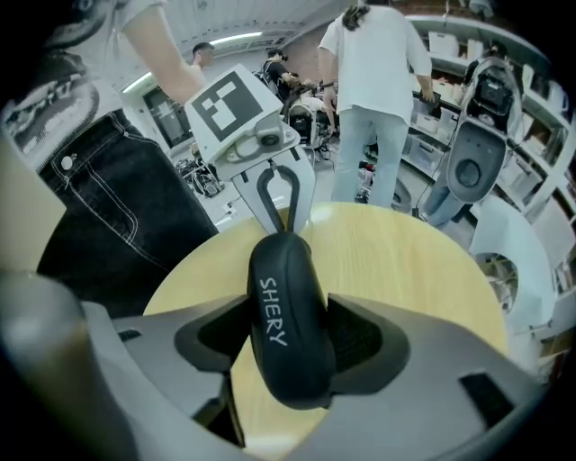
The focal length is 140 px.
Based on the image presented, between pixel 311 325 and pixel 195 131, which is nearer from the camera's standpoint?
pixel 311 325

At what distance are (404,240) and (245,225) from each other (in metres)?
0.248

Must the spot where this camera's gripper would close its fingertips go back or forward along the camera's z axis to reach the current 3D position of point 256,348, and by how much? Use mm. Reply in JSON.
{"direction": "back", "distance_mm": 30}

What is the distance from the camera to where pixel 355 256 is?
16.3 centimetres

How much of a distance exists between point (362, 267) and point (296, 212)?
0.349 feet

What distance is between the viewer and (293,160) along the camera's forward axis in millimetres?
143

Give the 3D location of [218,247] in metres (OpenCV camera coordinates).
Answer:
(-0.112, 0.033, 0.203)

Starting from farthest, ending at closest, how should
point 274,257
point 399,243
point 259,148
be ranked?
point 399,243
point 259,148
point 274,257

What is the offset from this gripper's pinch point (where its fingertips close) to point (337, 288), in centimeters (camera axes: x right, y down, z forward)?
(6.3, 1.8, 3.7)

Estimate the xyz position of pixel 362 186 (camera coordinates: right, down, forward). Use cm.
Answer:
(73.6, -39.6, 122.2)

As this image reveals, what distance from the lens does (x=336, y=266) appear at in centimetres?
16.0

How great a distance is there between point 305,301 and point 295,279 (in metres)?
0.017

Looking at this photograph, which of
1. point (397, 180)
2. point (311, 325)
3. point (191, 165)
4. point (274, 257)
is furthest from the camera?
point (191, 165)

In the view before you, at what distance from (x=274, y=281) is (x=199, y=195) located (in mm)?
2019

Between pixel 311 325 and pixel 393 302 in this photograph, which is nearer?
pixel 311 325

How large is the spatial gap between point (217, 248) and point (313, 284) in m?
0.168

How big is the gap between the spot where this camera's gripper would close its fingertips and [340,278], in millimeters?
83

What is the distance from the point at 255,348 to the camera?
0.254ft

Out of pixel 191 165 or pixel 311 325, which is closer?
pixel 311 325

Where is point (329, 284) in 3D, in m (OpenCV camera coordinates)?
(0.049, 0.068, 0.148)

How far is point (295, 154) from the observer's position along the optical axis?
0.142 metres

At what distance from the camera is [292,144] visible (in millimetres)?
137

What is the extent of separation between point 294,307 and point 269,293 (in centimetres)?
2.0

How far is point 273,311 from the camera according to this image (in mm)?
83

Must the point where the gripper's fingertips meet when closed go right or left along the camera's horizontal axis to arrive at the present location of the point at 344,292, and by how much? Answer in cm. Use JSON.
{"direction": "right", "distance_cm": 7.1}

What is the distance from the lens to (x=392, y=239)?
165mm

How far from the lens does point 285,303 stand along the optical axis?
85 millimetres
